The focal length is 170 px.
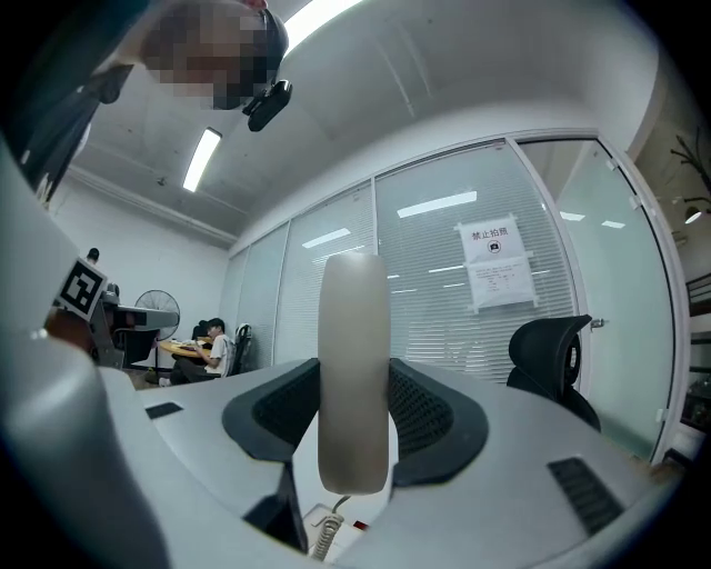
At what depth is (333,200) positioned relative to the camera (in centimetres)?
147.4

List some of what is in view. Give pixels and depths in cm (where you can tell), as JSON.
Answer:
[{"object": "handset", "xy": [353, 368], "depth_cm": 8.9}, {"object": "coiled cord", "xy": [328, 532]}]

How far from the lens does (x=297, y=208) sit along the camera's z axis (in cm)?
179.3

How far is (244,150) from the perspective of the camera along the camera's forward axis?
1906 millimetres

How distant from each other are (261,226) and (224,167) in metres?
1.380

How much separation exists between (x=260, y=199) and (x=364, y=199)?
2432 millimetres

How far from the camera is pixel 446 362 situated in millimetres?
719

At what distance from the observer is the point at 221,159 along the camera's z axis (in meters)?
1.942

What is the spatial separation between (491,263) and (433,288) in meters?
0.321

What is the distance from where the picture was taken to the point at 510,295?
622 millimetres

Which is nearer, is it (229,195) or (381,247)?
(381,247)

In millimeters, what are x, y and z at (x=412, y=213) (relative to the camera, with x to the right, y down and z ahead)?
(366, -423, 1006)

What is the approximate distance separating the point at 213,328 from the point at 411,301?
202.5cm

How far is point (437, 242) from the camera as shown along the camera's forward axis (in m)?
0.883

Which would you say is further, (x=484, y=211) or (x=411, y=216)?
(x=411, y=216)

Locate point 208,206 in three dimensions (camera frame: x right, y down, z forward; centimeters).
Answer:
(-292.9, -147.0, 255.1)

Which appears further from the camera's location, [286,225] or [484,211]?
[286,225]

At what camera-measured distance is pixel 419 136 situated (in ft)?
3.627
